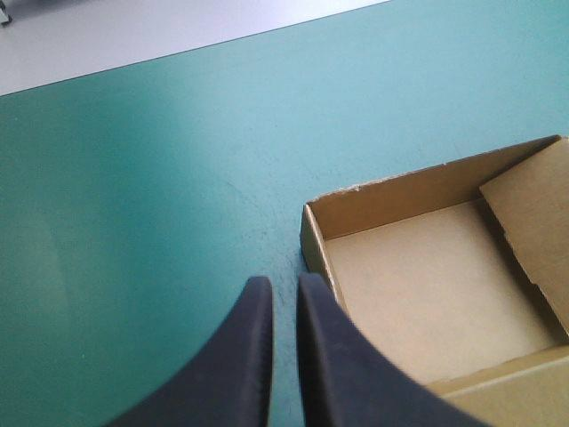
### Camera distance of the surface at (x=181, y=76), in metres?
Looks like 0.645 m.

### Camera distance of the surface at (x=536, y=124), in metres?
Looks like 0.579 m.

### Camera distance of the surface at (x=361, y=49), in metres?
Looks like 0.658 m.

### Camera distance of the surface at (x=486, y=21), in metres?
Looks like 0.675 m.

